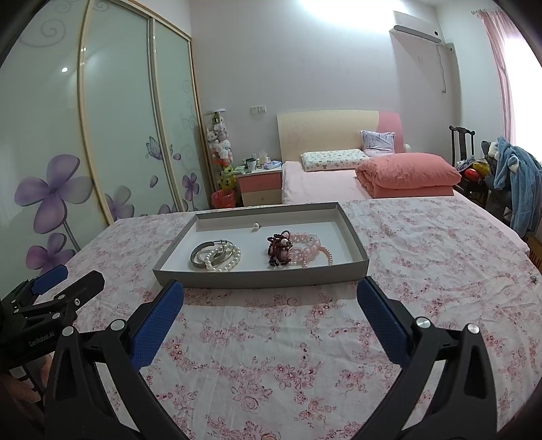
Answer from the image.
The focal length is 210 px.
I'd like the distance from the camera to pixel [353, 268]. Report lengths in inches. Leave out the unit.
10.2

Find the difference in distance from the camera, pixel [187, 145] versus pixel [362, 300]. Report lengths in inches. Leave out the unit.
70.7

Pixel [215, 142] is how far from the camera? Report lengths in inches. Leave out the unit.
82.7

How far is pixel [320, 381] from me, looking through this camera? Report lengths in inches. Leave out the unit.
6.0

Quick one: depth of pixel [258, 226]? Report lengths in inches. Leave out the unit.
17.2

